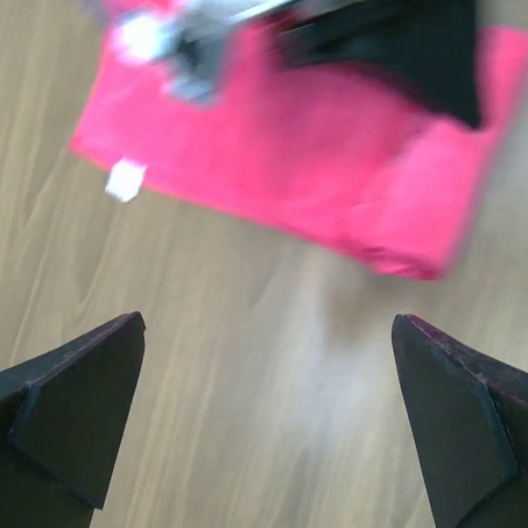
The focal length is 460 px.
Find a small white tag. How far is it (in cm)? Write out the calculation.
Location: (127, 173)
Edges: (119, 199), (131, 162)
Size in pixels = sqrt((131 - 119)**2 + (199 - 162)**2) = 39 px
True size ~ 3.1 cm
Depth = focal length * true size / size in pixels = 460 * 3.1 / 39 = 36.6 cm
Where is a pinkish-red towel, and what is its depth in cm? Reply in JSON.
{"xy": [317, 154], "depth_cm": 31.1}
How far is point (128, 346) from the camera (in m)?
0.14
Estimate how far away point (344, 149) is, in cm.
30.5
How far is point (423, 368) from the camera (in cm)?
12.1
